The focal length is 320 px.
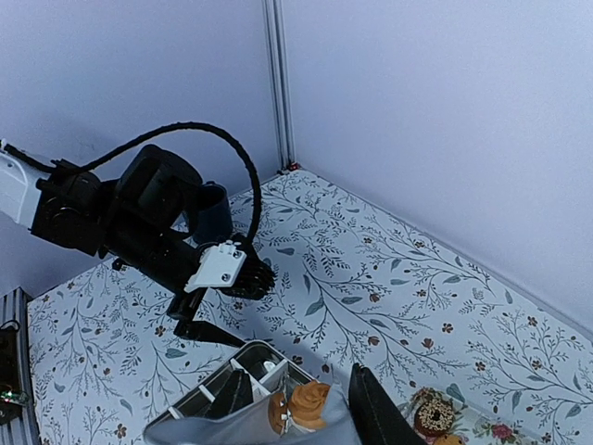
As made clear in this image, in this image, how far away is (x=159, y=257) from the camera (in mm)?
304

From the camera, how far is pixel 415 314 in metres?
0.414

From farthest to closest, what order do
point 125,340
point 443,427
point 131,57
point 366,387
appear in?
point 131,57
point 125,340
point 443,427
point 366,387

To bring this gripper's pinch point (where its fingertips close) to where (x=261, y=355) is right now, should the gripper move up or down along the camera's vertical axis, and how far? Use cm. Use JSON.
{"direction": "down", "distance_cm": 10.6}

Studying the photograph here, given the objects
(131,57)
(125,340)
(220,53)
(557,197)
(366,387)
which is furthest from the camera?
(220,53)

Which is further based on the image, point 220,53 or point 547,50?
point 220,53

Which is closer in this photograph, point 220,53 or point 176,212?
point 176,212

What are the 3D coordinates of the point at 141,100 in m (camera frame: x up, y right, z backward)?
(0.230, -0.300, -0.526)

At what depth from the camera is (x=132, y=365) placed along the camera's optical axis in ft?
1.219

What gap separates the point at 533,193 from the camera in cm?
36.6

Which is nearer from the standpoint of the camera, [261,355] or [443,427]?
[443,427]

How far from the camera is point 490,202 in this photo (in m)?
0.433

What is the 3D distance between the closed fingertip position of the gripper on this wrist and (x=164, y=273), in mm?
256

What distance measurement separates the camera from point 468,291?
43.3 cm

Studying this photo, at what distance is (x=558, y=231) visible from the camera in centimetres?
35.1

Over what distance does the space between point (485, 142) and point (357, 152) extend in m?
0.276

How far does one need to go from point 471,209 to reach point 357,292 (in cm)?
23.5

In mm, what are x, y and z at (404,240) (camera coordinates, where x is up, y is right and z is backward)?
(-35, 189, -538)

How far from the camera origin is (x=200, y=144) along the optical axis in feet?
2.156

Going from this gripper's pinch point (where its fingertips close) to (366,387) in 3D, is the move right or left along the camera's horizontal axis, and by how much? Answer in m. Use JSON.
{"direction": "right", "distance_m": 0.017}

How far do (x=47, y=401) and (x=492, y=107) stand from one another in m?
0.769

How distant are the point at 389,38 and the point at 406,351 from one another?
1.555ft

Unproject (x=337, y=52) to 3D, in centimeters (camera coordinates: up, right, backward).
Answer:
(32.0, 7.6, -54.1)

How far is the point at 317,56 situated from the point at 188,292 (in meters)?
0.517

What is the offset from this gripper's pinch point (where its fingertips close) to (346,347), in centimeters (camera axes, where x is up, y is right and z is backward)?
(-11.2, 6.3, -29.2)

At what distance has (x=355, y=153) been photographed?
630 millimetres

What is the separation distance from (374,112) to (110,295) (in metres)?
0.576
